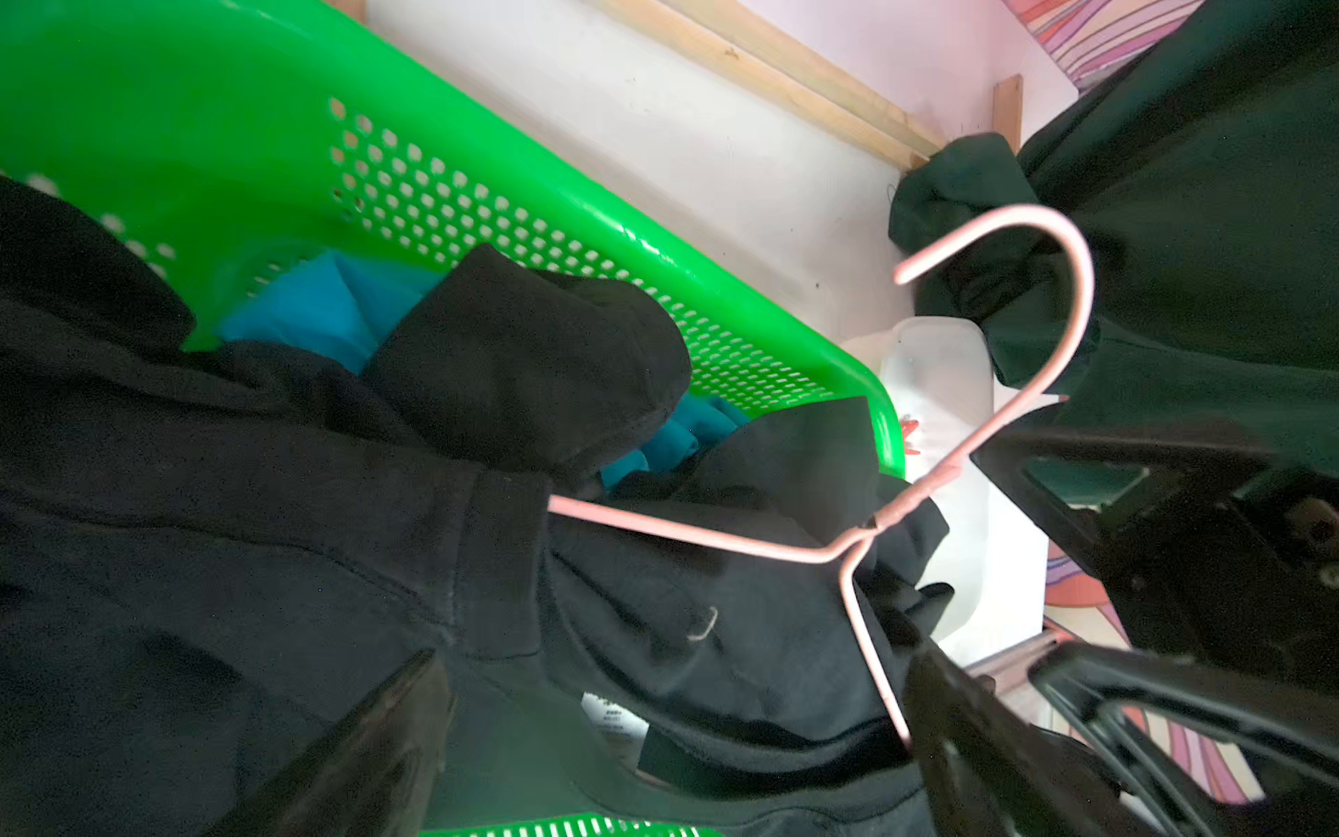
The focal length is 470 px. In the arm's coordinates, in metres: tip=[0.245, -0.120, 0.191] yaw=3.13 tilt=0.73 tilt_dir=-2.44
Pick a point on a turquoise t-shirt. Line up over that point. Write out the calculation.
Turquoise t-shirt: pixel (326, 305)
Going straight down, the gripper lands at: (571, 588)
Error right in the picture ≈ -0.061 m
Error up in the picture ≈ 0.081 m
Picture right, in the arm's axes = (cos(yaw), sin(yaw)) = (cos(3.13), sin(3.13)) = (-1.000, 0.012)
Picture up, in the arm's axes = (-sin(yaw), cos(yaw)) = (-0.012, -1.000)
Move = error right × picture right + error up × picture up = -0.061 × (-1.000, 0.012) + 0.081 × (-0.012, -1.000) = (0.060, -0.082) m
Goal = tip + move = (0.245, -0.120) + (0.060, -0.082) = (0.305, -0.202) m
Length of the move = √(0.060² + (-0.082)²) = 0.102 m
Lined up already (within 0.02 m)? 0.102 ≥ 0.02, so no
